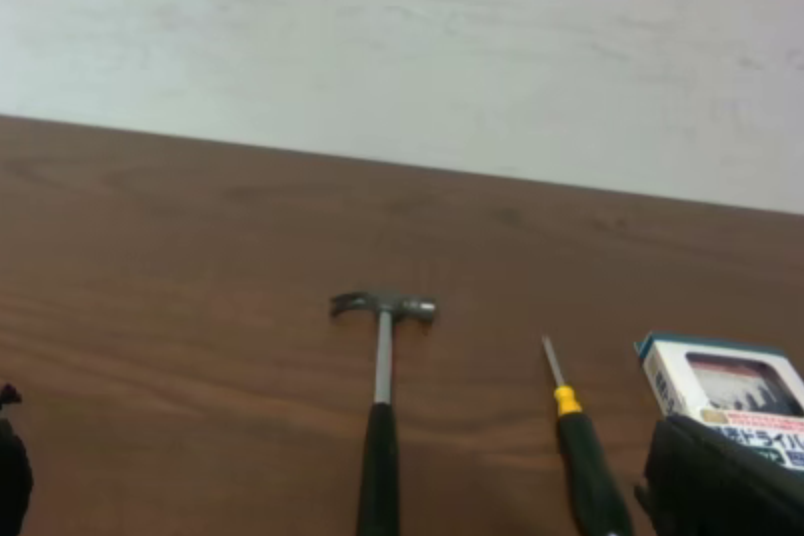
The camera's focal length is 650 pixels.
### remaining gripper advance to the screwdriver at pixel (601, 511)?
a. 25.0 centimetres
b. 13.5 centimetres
b. 13.5 centimetres

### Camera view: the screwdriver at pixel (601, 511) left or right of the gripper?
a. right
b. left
a. right

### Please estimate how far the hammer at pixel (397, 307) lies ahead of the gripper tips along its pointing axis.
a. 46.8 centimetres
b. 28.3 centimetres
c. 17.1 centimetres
b. 28.3 centimetres

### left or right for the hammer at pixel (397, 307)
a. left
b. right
b. right

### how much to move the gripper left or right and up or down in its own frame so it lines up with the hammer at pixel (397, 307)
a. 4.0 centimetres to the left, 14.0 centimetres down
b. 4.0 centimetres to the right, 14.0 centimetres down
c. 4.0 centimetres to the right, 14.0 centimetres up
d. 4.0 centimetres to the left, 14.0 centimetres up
b. 4.0 centimetres to the right, 14.0 centimetres down

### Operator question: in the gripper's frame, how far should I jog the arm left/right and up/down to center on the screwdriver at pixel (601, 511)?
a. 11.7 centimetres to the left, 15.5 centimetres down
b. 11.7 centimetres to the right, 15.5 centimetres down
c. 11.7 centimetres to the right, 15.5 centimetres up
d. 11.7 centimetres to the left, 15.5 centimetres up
b. 11.7 centimetres to the right, 15.5 centimetres down

